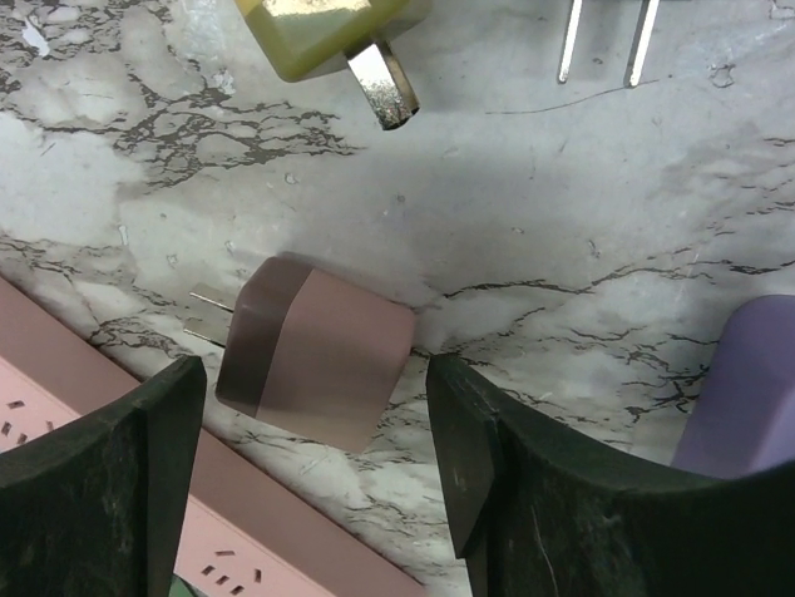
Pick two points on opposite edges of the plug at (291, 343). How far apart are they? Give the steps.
Actual span ≈ 4.4 cm
Endpoints: (259, 419), (323, 273)
Apparent span = sqrt((323 - 259)^2 + (419 - 273)^2) = 159 px
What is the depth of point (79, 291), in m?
0.18
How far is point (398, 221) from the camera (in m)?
0.14
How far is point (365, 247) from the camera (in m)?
0.15
